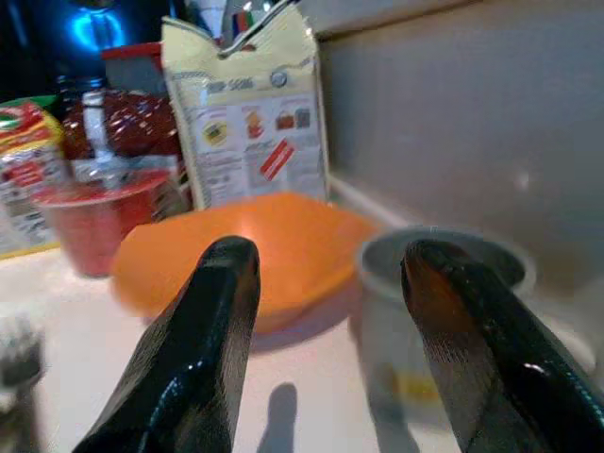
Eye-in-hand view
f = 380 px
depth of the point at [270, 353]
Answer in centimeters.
24.5 centimeters
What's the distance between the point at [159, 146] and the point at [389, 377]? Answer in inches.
13.5 inches
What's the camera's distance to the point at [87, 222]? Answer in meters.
0.334 meters
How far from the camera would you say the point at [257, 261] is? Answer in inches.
3.8 inches
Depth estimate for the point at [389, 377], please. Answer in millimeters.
185 millimeters
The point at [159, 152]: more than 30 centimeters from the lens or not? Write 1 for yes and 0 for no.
1
